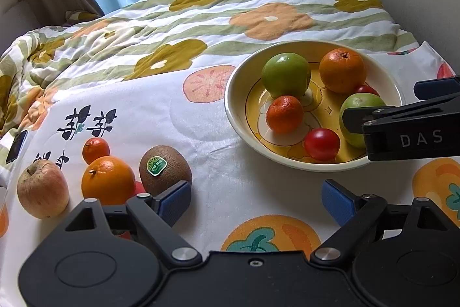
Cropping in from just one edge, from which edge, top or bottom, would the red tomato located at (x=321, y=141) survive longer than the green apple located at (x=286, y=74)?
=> top
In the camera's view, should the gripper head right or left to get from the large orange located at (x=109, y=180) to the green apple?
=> right
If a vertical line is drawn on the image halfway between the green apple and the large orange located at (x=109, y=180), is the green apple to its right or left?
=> right
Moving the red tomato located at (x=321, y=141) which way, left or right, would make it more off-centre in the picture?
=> right
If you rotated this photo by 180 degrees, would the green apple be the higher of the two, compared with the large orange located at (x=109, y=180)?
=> no
